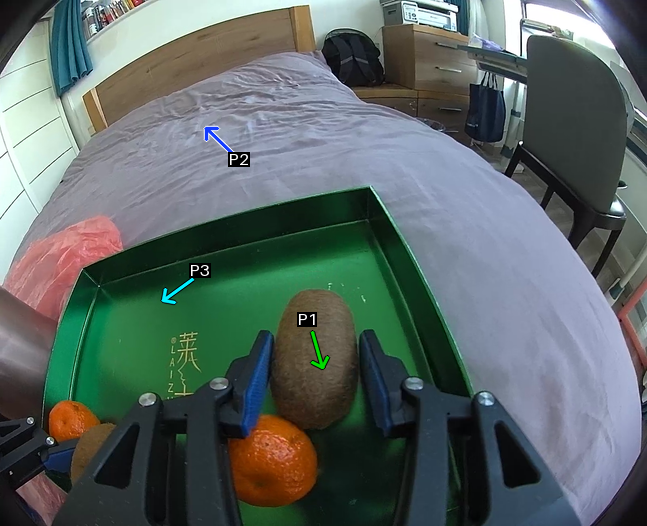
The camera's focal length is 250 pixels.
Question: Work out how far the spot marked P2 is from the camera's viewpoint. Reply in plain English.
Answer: It's about 19.4 inches away.

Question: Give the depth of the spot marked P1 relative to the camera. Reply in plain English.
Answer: Close to 3.7 inches.

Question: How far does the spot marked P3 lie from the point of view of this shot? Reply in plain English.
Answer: The depth is 6.8 inches.

